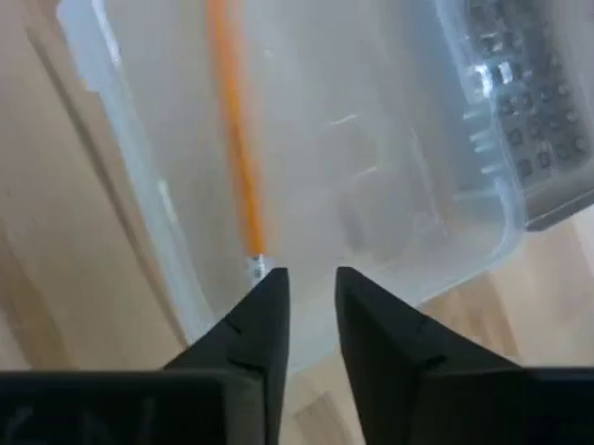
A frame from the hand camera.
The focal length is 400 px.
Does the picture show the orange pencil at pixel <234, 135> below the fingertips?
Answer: no
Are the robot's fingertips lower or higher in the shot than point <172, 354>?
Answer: higher
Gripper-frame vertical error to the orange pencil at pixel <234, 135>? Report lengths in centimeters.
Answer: 3.2 cm up
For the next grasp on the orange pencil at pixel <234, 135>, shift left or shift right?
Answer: left
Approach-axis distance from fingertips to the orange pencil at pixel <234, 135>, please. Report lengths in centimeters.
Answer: 6.1 cm
